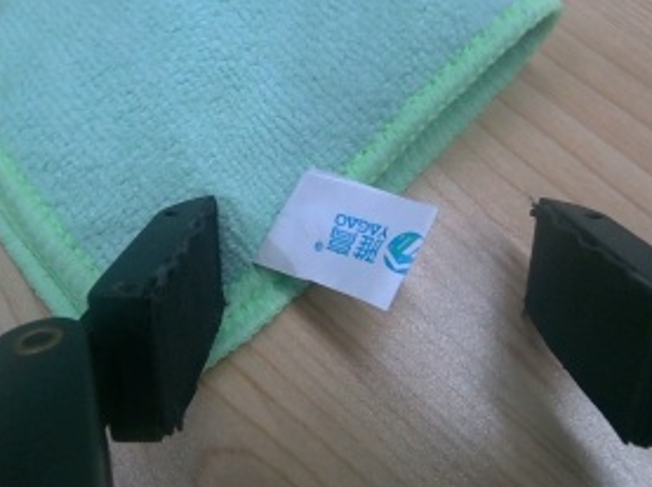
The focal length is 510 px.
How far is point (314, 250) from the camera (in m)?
0.10
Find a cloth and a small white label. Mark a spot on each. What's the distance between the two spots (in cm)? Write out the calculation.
Cloth: pixel (142, 64), depth ≈ 10.5 cm
Small white label: pixel (347, 234), depth ≈ 9.8 cm
Difference in the image plane ≈ 5.4 cm
Depth difference = 10.5 - 9.8 = 0.7 cm
Straight-line distance = √(difference in the image plane² + depth difference²) = √(5.4² + 0.7²) = 5.4 cm
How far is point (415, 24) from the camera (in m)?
0.11
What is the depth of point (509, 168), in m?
0.12
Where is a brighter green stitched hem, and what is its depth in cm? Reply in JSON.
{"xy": [60, 269], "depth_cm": 9.4}
